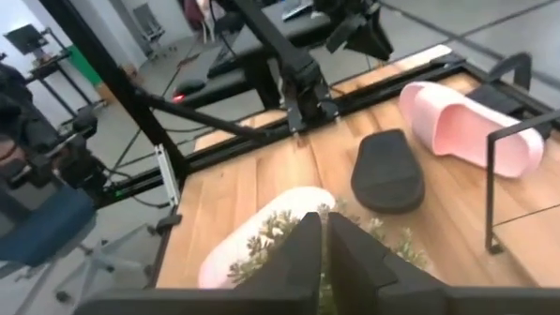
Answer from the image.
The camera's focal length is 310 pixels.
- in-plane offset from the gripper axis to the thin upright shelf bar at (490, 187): 190 mm to the right, then 73 mm down
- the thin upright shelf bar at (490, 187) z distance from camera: 316 mm
